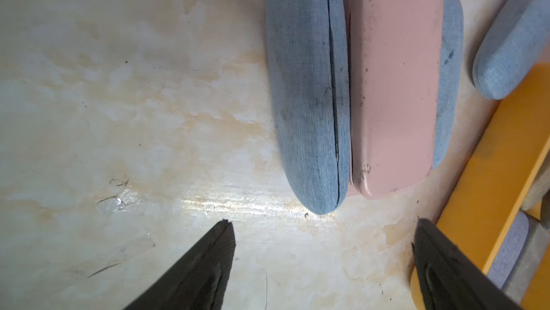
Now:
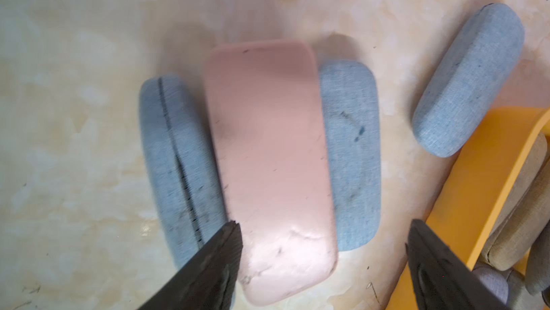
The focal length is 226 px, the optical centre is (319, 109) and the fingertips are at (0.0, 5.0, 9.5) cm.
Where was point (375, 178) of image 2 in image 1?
[453, 103]
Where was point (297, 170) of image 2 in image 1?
[419, 68]
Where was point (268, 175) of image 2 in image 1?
[398, 67]
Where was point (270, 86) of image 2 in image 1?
out of view
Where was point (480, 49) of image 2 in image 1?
[541, 1]
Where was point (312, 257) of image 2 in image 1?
[417, 157]
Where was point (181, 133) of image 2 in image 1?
[335, 6]
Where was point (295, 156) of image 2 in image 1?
[420, 54]
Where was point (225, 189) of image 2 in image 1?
[365, 72]
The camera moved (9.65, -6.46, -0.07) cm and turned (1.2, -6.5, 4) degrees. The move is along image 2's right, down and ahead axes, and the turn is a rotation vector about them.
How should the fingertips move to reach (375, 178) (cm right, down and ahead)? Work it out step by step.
In image 1: (453, 103)
Lens distortion: small
With the camera's turn undone = (453, 103) rotated by (-1.2, 6.5, -4) degrees = (490, 96)
Shift in x = 490 - 375 = 115 px
Pixels from centre = 490 - 319 = 171 px
Depth = (focal length * move right - pixels from centre * move ahead) / shift = (226 * 9.65 - 171 * (-0.07)) / 115 = (2180.9 - (-11.97)) / 115 = 2192.87 / 115 = 19.1 cm
Right of the camera: about 4.8 cm
Down from the camera: about 5.4 cm
From the fingertips = (right, down, depth) - fingertips = (4.8, 5.4, 19.1) - (0.0, 5.0, 9.5) = (4.8, 0.4, 9.6) cm
Between the fingers? no
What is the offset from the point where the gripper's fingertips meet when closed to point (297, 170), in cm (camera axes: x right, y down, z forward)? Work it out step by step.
In image 1: (419, 68)
Lens distortion: small
With the camera's turn undone = (419, 68) rotated by (-1.2, 6.5, -4) degrees = (448, 62)
Shift in x = 448 - 297 = 151 px
Pixels from centre = 448 - 319 = 129 px
Depth = (focal length * move right - pixels from centre * move ahead) / shift = (226 * 9.65 - 129 * (-0.07)) / 151 = (2180.9 - (-9.03)) / 151 = 2189.93 / 151 = 14.5 cm
Right of the camera: about -1.4 cm
Down from the camera: about 3.7 cm
From the fingertips = (right, down, depth) - fingertips = (-1.4, 3.7, 14.5) - (0.0, 5.0, 9.5) = (-1.4, -1.3, 5.0) cm
Between the fingers? no
